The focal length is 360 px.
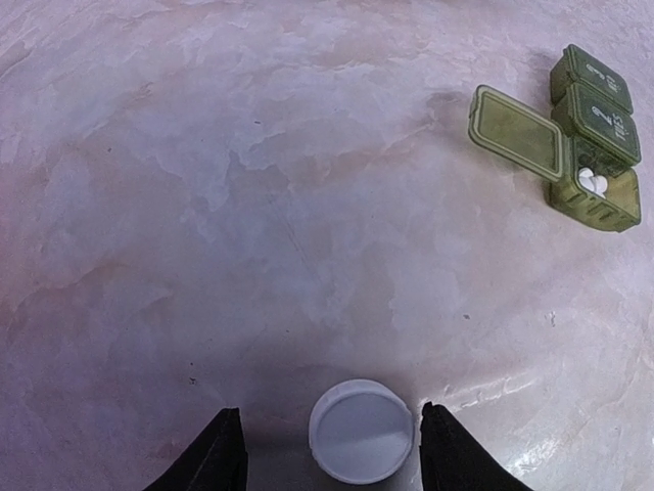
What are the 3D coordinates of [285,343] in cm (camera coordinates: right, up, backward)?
(-1.3, -2.9, -10.7)

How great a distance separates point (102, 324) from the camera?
10.3cm

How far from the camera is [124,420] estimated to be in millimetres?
95

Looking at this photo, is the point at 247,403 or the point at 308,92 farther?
the point at 308,92

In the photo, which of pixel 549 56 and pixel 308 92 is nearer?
pixel 308 92

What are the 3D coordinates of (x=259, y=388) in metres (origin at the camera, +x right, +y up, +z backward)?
(-0.021, -0.043, -0.102)

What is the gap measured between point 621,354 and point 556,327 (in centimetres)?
4.2

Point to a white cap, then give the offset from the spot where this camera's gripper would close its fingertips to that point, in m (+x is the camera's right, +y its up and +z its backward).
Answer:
(361,430), offset (0.008, 0.001, 0.005)

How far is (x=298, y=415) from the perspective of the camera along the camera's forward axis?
0.331 feet

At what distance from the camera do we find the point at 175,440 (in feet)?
0.312

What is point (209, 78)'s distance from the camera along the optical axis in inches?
5.24

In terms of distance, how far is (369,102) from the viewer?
0.440ft

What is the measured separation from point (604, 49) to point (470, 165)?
0.573 feet

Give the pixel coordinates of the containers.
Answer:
(598, 133)

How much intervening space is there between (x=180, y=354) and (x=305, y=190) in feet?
0.222

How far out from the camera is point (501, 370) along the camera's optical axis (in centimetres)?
10.8

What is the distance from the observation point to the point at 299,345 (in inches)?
4.21

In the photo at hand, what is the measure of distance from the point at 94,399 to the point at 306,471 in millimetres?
74

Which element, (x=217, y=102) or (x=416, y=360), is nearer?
(x=416, y=360)
